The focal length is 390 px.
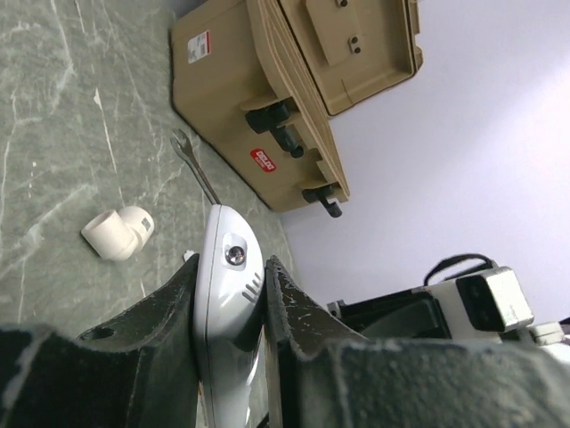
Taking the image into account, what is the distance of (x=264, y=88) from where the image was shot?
1.778 ft

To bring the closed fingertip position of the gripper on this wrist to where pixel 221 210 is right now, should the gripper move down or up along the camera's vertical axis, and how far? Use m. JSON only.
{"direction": "up", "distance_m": 0.019}

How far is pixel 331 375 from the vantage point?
4.2 centimetres

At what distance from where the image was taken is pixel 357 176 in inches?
37.33

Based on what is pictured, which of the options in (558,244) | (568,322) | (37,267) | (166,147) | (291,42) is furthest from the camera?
(558,244)

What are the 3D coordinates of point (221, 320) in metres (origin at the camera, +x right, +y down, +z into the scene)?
(-0.018, 0.029, 0.104)

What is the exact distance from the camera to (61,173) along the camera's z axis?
1.042ft

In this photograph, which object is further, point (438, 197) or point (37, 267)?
point (438, 197)

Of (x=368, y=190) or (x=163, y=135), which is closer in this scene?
(x=163, y=135)

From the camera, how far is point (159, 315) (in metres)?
0.085

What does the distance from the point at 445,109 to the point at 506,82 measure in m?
0.131

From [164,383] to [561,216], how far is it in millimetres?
967

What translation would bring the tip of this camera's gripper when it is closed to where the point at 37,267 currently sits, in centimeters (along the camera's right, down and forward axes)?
(-16.4, 2.1, 12.0)

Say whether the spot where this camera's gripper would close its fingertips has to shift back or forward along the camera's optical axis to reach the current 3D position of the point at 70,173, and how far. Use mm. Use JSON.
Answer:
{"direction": "forward", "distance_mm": 182}

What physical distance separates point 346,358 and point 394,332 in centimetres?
28.8

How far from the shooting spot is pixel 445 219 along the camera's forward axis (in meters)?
0.887

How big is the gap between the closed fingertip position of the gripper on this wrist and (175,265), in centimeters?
31.8

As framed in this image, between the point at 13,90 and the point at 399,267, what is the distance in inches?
31.74

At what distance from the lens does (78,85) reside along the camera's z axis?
37.8 cm

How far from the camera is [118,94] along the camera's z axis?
44.3 centimetres

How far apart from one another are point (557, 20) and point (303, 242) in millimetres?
726

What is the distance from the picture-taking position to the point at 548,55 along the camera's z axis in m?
0.862

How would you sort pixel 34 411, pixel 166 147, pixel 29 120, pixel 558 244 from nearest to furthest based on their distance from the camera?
1. pixel 34 411
2. pixel 29 120
3. pixel 166 147
4. pixel 558 244

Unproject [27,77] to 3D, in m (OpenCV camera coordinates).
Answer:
(-0.225, -0.120, 0.316)

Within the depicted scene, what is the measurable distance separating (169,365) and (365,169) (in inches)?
35.64

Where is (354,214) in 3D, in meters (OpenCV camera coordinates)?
(0.163, 0.001, 0.941)

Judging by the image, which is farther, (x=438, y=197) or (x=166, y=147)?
(x=438, y=197)
